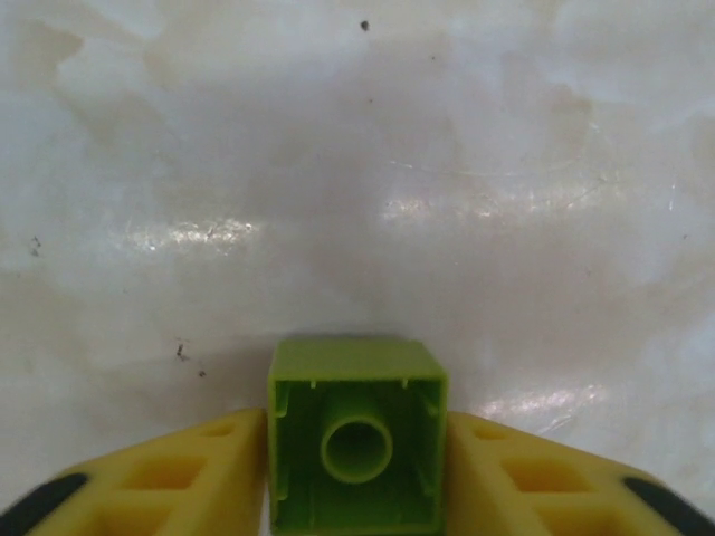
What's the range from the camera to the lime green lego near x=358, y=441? roughly 0.090 m
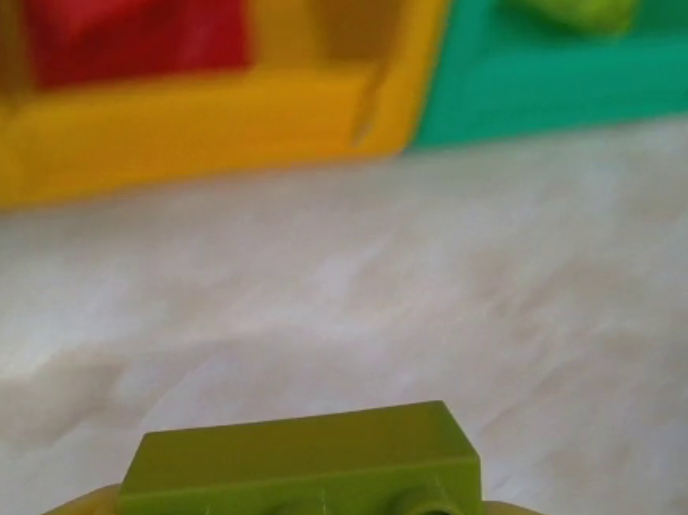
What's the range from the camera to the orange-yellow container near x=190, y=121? roughly 0.159 m
